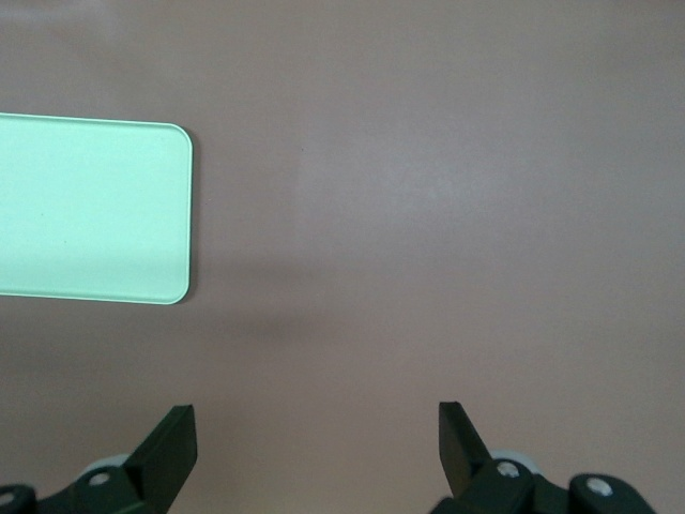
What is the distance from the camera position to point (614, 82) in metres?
0.59

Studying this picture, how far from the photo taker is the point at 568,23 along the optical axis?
0.58 m

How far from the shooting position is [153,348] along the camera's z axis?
636 millimetres

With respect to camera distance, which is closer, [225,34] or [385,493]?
[225,34]

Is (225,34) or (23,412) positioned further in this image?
(23,412)

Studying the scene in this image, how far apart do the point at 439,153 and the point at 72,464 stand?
2.463 feet

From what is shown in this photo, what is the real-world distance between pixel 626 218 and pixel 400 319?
0.37 m

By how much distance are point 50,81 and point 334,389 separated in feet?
2.03

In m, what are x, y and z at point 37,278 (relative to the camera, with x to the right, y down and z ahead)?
(-0.465, 0.031, 0.621)

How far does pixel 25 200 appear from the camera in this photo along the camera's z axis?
60.8 centimetres

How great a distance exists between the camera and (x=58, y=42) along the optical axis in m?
0.59

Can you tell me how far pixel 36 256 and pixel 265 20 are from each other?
0.49m

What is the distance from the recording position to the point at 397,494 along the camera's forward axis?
0.66m

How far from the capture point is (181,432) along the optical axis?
0.14m

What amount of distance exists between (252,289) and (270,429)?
225 mm

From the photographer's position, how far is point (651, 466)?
65.3 centimetres

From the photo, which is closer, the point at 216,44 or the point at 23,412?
the point at 216,44

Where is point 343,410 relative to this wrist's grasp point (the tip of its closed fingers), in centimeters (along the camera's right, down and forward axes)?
(0.7, 17.7, 48.1)

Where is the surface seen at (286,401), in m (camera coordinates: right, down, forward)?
(-0.092, 0.222, 0.644)

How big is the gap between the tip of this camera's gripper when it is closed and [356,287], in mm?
463

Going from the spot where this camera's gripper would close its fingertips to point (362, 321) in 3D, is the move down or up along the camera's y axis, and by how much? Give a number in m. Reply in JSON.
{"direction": "down", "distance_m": 0.036}

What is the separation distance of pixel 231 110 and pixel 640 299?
675 millimetres

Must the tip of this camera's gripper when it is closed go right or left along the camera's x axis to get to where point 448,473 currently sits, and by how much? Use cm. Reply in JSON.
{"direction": "right", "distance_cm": 4.4}

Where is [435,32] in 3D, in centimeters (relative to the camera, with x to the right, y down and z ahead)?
(12.8, -32.2, 58.6)

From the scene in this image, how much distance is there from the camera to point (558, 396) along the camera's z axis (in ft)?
2.10
